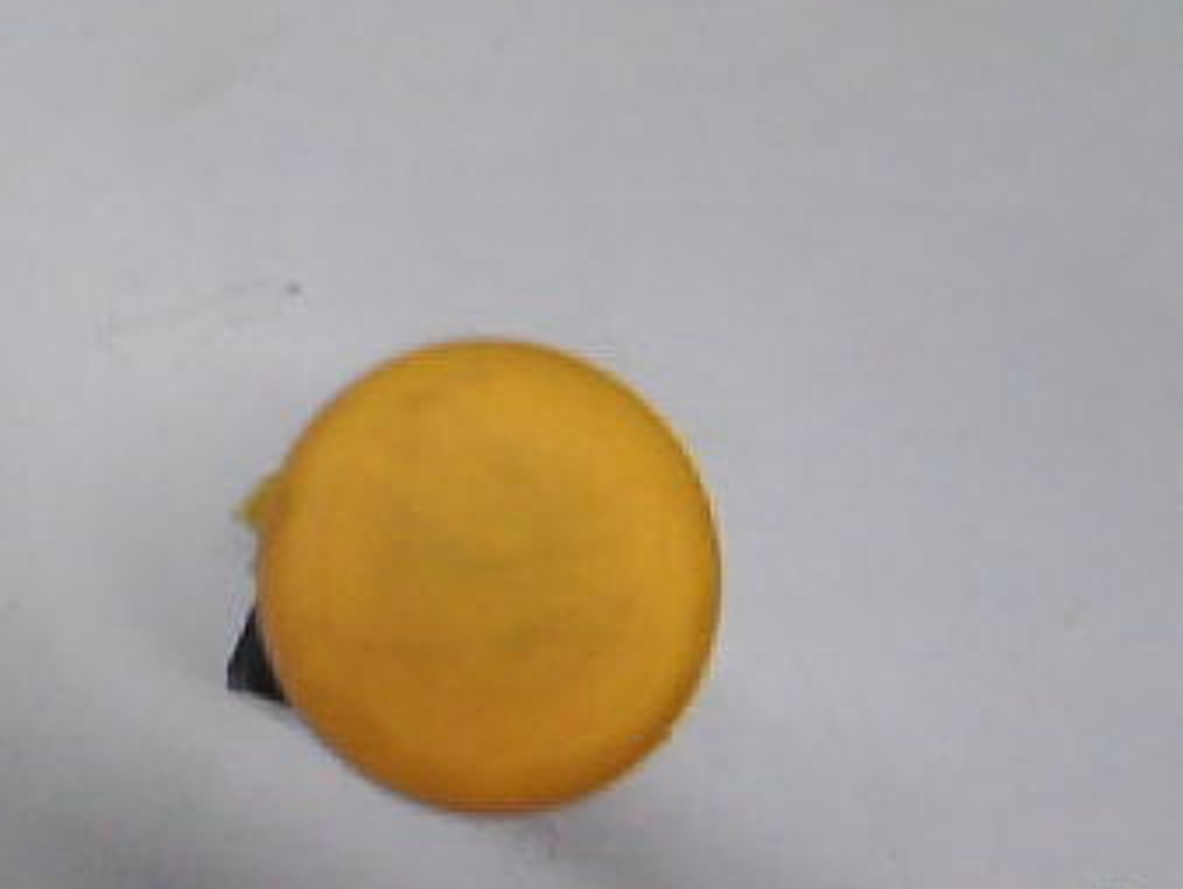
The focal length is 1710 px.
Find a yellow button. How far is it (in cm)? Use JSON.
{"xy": [495, 579], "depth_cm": 14.0}
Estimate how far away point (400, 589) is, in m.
0.138
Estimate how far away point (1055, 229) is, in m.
0.236
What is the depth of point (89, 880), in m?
0.204
